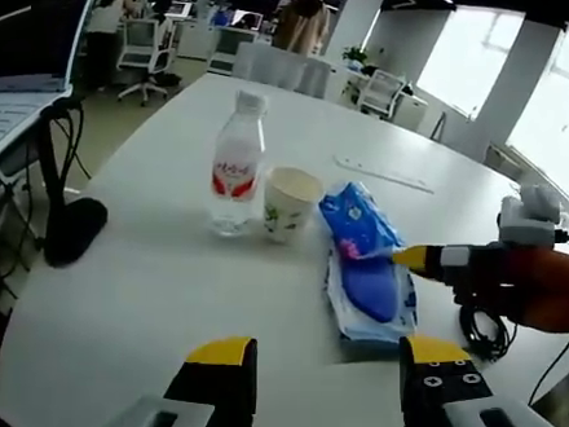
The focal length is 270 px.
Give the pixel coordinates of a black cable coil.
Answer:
(483, 330)

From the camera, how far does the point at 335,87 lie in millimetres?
3017

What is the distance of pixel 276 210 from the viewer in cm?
32.1

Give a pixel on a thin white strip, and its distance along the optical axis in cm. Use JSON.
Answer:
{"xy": [386, 171], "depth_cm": 64.8}

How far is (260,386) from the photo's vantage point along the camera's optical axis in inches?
8.02

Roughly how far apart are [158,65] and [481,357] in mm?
3252

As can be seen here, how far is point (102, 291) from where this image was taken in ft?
0.744

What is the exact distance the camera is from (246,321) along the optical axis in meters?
0.253

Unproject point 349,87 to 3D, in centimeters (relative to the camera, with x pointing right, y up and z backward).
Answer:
(81.2, 167.9, -327.2)

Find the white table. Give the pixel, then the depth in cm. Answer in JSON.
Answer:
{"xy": [140, 302], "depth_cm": 23.5}

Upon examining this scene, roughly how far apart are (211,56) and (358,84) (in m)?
1.889

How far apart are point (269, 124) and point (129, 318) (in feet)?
1.864

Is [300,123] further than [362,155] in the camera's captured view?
Yes

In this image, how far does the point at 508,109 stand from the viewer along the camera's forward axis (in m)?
2.128

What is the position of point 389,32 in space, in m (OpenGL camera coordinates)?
(2.201, 4.152, -4.885)

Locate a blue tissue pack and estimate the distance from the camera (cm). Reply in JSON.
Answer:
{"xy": [353, 223], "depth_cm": 37.4}

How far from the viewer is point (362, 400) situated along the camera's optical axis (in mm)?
207

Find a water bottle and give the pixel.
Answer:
(237, 164)

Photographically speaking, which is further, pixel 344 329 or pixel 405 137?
pixel 405 137

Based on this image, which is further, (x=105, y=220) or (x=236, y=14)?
(x=236, y=14)

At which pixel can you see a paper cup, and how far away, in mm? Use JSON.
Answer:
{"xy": [291, 205], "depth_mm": 307}

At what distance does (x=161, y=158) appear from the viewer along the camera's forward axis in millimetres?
433

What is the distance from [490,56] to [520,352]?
3.942 meters
